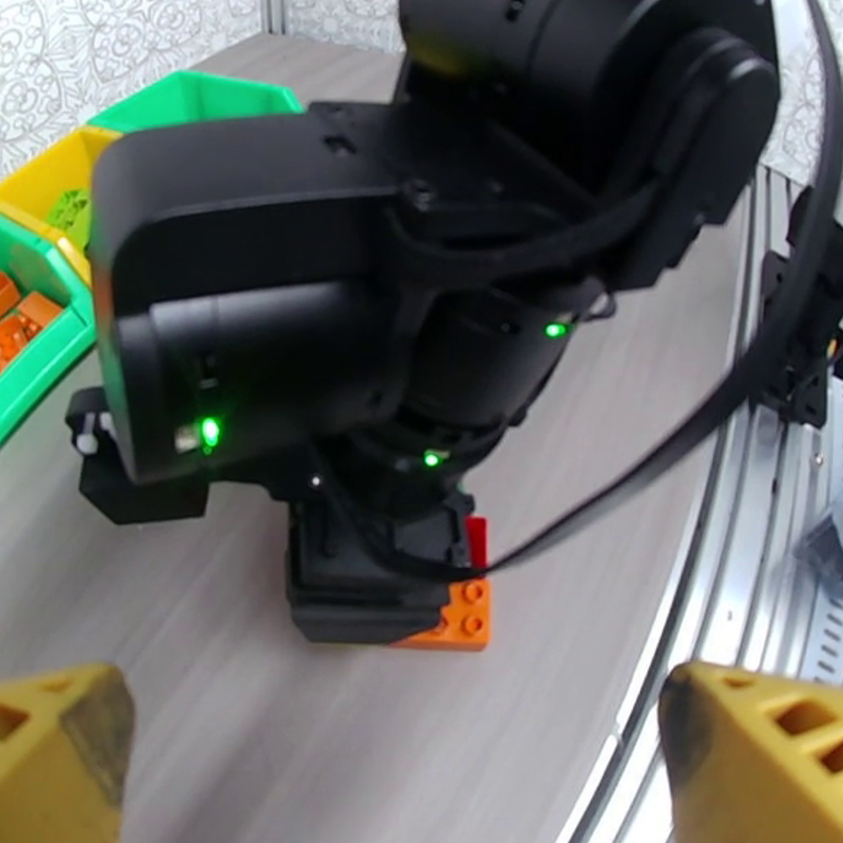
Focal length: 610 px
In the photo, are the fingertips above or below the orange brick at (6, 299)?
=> The fingertips appear below the orange brick at (6, 299) in the photo.
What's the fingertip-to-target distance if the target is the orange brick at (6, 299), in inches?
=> Close to 17.6 inches.
